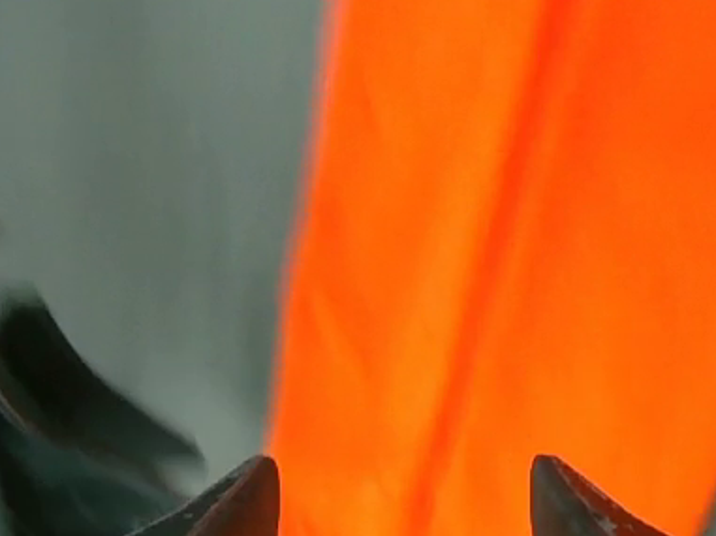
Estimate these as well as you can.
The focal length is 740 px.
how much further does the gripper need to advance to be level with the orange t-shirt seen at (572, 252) Roughly 12.4 cm
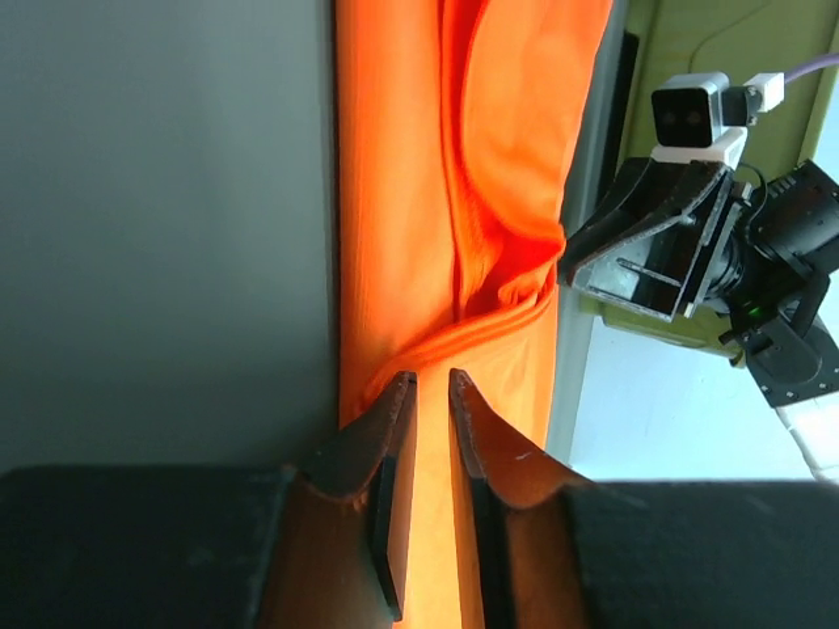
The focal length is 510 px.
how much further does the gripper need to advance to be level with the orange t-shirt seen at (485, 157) Roughly 5.5 cm
